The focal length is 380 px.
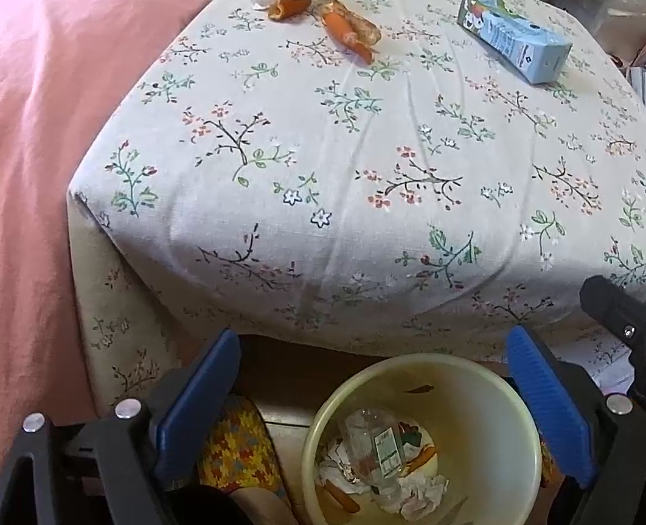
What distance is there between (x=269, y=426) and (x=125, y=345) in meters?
0.345

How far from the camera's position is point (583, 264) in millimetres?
176

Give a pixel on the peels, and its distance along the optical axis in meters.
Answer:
(344, 28), 0.253 meters

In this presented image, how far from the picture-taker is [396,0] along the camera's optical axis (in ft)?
1.092

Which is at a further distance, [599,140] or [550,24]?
[550,24]

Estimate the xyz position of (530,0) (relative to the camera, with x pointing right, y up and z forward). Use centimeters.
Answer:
(30.5, 39.7, 40.0)

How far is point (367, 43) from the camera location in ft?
0.833

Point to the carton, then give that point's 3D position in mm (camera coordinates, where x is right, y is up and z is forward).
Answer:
[514,34], at (164, 200, 253)

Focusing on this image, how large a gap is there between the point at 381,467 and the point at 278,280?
326mm

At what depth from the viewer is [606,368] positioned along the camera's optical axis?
0.300 m

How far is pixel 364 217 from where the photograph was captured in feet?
0.586

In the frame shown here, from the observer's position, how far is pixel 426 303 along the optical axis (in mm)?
205

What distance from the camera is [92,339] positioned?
0.684 feet

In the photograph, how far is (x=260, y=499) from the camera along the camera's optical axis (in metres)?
0.372

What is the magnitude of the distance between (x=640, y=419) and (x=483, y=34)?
1.155 feet

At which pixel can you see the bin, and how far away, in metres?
(423, 468), 0.470 metres

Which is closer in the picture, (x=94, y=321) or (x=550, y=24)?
(x=94, y=321)

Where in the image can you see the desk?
(404, 162)

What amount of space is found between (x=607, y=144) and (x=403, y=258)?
0.222 metres

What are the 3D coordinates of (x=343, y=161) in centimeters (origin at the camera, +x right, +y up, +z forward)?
(1.1, 5.4, 19.6)

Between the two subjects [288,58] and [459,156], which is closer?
[459,156]
